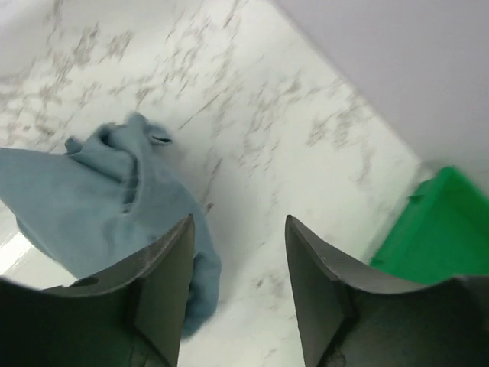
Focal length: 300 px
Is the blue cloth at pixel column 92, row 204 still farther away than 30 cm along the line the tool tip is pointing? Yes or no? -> No.
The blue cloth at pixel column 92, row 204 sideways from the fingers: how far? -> 15.1 cm left.
